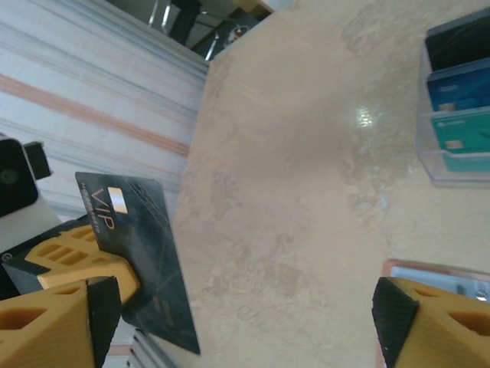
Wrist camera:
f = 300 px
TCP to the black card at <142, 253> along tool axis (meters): 0.033
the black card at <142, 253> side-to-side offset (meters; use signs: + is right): -0.045
